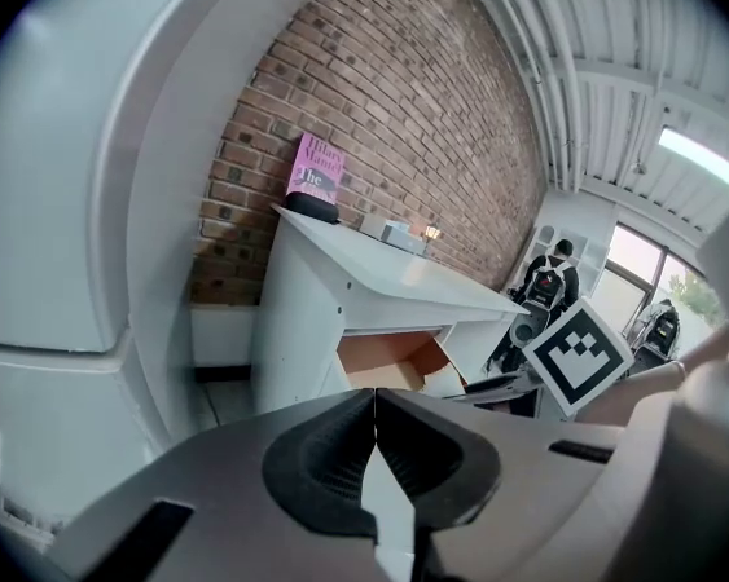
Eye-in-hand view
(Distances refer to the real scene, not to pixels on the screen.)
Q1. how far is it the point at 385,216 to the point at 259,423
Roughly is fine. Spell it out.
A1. ninety centimetres

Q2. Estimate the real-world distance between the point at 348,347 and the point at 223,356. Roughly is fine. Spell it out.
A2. sixty-nine centimetres

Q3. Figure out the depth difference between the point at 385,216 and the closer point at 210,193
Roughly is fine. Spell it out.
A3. forty centimetres

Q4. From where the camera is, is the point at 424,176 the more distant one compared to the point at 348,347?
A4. yes

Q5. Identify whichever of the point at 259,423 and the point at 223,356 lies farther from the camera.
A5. the point at 223,356

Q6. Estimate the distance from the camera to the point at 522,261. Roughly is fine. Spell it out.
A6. two hundred thirty-five centimetres

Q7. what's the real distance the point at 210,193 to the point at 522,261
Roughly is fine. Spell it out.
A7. three hundred thirty-two centimetres

